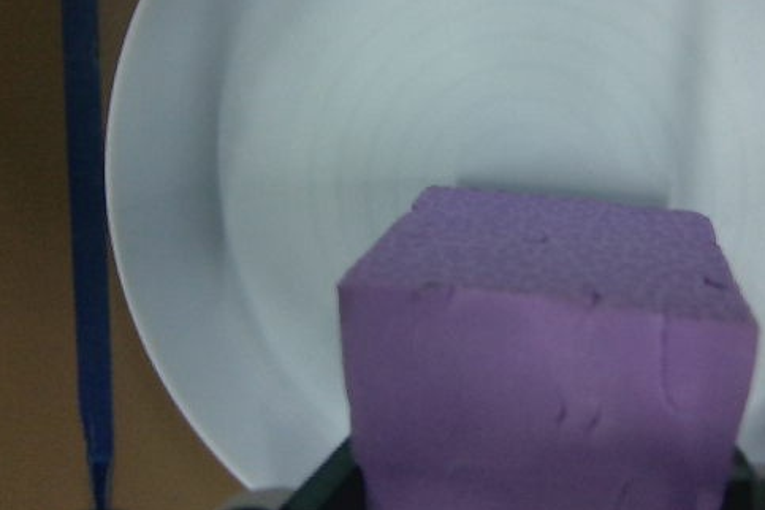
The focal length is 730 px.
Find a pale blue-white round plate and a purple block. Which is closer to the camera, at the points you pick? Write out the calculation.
Pale blue-white round plate: pixel (437, 21), depth ≈ 16.9 cm
Purple block: pixel (547, 401), depth ≈ 11.5 cm
Compare the depths: 11.5 < 16.9
Answer: purple block
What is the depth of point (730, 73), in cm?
16.2
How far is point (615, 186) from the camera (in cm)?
17.0
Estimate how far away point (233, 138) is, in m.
0.176
